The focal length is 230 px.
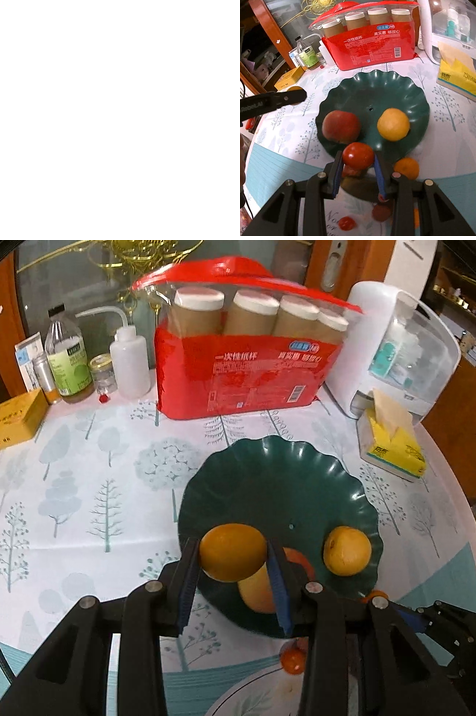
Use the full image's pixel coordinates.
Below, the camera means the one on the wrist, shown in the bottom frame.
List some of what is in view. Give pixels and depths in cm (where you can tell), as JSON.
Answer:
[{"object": "yellow box", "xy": [10, 423]}, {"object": "white appliance", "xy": [400, 346]}, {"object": "dark green scalloped plate", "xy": [268, 475], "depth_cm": 28.3}, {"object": "tissue box", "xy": [395, 445], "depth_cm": 30.1}]

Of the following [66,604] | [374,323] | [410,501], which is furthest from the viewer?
[410,501]

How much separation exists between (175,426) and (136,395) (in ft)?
0.365

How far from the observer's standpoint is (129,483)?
255mm

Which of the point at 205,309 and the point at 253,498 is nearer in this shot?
the point at 205,309

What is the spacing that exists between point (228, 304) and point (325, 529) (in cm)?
28.8

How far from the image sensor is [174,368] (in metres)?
0.241

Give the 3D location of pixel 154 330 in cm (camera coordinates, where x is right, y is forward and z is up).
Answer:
(-16.9, 37.1, 31.0)

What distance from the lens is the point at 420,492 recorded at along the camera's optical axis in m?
0.329

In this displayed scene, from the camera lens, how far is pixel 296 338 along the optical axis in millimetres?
246

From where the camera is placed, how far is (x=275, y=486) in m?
0.275

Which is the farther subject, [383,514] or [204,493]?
[383,514]

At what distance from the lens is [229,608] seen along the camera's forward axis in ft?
0.564

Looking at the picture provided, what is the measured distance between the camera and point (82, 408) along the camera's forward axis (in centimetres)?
32.1

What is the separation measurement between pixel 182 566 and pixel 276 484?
0.204 m

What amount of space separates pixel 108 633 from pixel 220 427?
0.303 meters

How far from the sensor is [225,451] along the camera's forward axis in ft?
0.889

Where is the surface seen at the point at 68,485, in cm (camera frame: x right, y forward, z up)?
(-22.4, 23.7, -0.7)
